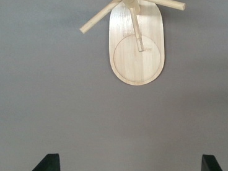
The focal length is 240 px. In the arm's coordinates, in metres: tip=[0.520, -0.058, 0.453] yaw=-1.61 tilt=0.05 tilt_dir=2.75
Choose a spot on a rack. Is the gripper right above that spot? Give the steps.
Rack: at (134, 26)
Spot straight below the gripper: (145, 79)
Offset right in the image ~ -0.013 m
Offset up in the image ~ 0.119 m
Image right, in the arm's axes = (cos(yaw), sin(yaw)) = (cos(-1.61), sin(-1.61)) = (-0.039, -0.999)
Image up, in the arm's axes = (-sin(yaw), cos(yaw)) = (0.999, -0.039)
Move = offset right * image right + offset up * image up = -0.013 * (-0.039, -0.999) + 0.119 * (0.999, -0.039) = (0.119, 0.008) m
Goal = tip + move = (0.520, -0.058) + (0.119, 0.008) = (0.639, -0.050) m
Length of the move = sqrt(0.119**2 + 0.008**2) = 0.119 m
Lined up (within 0.02 m)? 0.119 >= 0.02, so no
